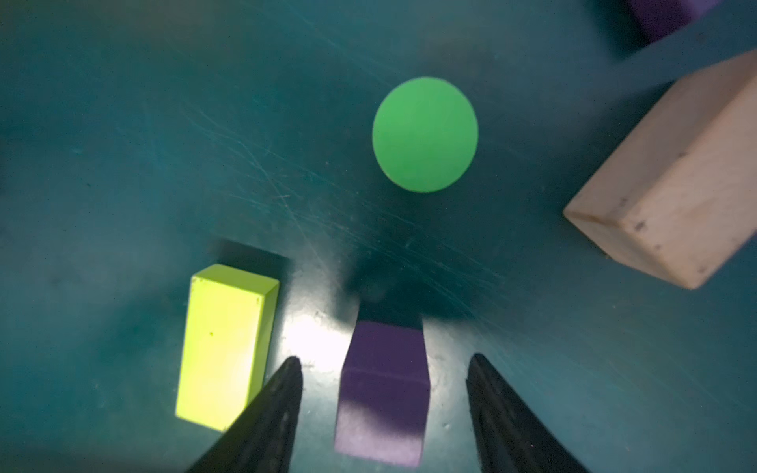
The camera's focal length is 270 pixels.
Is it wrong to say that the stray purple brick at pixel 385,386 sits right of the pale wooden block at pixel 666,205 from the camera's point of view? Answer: yes
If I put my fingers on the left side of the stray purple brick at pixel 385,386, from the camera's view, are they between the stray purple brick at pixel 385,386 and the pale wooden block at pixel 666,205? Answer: no
